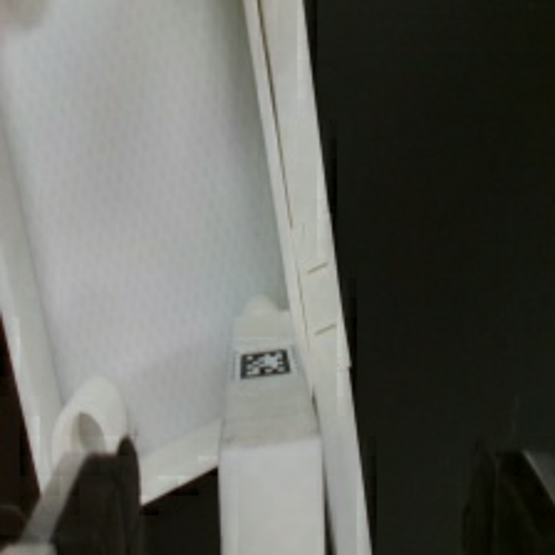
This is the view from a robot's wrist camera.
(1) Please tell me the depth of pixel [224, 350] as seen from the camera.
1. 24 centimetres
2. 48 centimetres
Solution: 1. 24 centimetres
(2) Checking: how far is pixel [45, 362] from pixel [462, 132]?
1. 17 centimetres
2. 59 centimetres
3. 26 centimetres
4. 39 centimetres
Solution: 3. 26 centimetres
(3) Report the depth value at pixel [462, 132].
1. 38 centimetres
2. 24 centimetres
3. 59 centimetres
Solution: 2. 24 centimetres
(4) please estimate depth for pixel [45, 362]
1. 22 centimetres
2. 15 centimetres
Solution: 1. 22 centimetres
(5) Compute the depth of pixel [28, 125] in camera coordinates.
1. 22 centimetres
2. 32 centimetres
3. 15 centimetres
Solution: 1. 22 centimetres
